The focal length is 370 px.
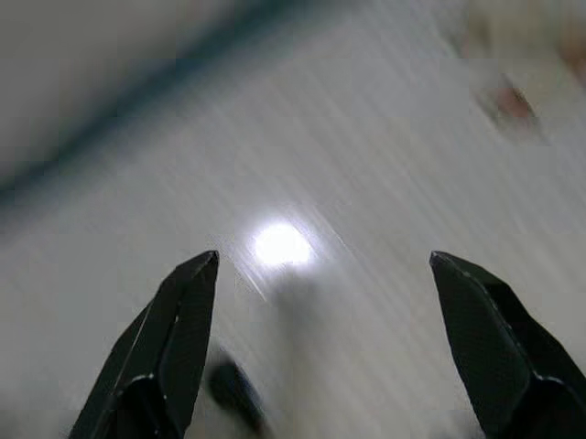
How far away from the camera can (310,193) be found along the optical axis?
0.663 metres

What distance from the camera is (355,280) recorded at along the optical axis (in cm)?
62.3

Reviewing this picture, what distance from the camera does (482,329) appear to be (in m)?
0.084

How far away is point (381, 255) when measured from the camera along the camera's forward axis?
2.061ft

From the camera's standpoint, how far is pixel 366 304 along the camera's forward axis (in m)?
0.614

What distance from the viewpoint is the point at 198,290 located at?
0.094 metres

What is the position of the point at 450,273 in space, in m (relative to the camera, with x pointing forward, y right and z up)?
(0.097, 0.041, -0.015)

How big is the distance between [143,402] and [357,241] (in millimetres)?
585

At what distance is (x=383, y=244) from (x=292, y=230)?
157 millimetres

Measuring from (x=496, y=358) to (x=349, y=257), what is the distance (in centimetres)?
55.8

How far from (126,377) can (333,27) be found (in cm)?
88.9

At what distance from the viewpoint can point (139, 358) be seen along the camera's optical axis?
0.069 metres

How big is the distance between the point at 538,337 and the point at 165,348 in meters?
0.073

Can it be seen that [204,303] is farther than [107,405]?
Yes

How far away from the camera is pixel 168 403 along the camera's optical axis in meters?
0.070

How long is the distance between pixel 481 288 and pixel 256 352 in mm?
575

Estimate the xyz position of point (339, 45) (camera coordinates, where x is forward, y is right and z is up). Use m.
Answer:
(0.814, 0.101, 0.373)

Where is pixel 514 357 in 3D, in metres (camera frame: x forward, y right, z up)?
(0.072, 0.043, -0.028)

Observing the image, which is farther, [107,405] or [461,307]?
[461,307]

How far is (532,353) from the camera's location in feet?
0.230
